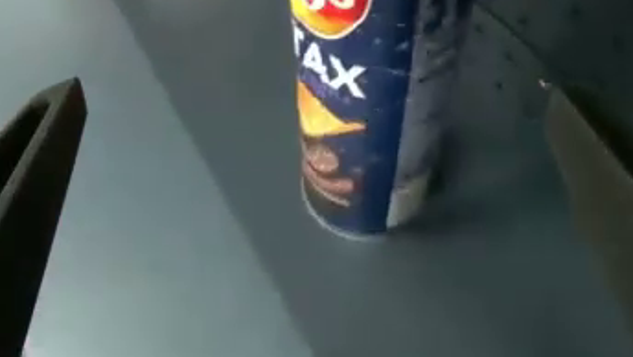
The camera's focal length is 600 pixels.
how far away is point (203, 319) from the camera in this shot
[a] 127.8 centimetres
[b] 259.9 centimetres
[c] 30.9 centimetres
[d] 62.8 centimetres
[c] 30.9 centimetres
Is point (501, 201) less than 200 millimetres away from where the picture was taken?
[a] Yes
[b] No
[b] No
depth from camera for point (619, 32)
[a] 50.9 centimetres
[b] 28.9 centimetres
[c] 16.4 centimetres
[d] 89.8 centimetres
[b] 28.9 centimetres
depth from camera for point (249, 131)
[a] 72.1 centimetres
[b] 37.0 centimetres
[b] 37.0 centimetres
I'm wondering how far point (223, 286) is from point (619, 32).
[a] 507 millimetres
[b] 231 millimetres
[b] 231 millimetres
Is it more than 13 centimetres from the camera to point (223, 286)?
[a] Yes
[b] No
[a] Yes
